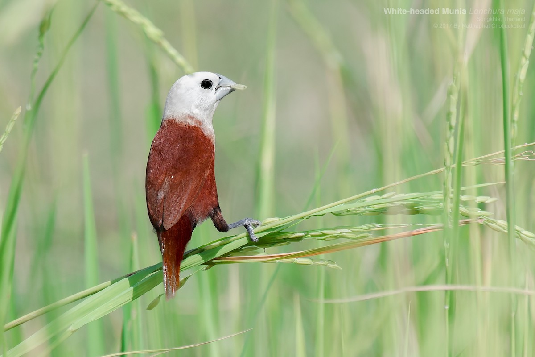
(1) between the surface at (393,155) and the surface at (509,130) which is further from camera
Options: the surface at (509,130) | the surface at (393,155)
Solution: the surface at (393,155)
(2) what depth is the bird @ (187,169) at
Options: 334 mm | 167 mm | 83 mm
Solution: 334 mm
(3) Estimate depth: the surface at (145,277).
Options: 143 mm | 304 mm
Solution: 304 mm
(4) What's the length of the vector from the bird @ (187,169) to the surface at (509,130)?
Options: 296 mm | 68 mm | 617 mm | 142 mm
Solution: 142 mm
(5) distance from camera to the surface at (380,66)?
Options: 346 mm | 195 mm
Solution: 346 mm
